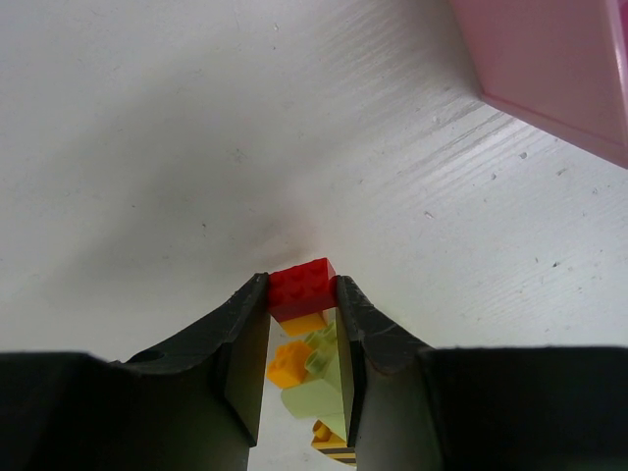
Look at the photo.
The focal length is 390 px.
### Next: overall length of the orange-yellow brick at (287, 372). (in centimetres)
About 2.2 cm.

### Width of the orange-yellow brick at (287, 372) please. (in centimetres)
About 1.5 cm.

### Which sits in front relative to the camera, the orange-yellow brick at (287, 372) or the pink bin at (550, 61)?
The pink bin.

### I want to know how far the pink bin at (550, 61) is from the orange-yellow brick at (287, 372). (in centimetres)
About 13.5 cm.

